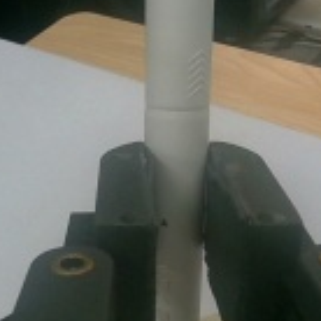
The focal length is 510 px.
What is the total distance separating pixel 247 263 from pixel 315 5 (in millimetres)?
2008

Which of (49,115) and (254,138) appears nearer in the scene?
(254,138)

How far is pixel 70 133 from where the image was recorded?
37.4 cm

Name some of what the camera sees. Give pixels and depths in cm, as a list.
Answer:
- upright white marker (175, 133): 9.8 cm

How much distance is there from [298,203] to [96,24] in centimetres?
32.7

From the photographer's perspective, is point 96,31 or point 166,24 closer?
point 166,24

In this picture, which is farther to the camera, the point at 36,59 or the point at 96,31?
the point at 96,31

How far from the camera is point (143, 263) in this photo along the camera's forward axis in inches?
3.05

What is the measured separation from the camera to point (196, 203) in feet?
0.33

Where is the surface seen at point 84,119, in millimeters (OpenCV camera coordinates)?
(-57, -30, 384)

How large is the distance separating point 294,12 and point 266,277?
195.7cm

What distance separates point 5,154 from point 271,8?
60.62 inches

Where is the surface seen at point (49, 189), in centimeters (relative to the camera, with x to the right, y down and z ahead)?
(-7.4, 2.0, 33.4)

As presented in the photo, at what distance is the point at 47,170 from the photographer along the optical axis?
1.139 feet

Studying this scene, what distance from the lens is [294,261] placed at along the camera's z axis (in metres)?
0.08

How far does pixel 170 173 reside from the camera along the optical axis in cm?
10.0

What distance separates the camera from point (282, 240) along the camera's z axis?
0.08 meters

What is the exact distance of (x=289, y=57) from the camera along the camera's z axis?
1.68m
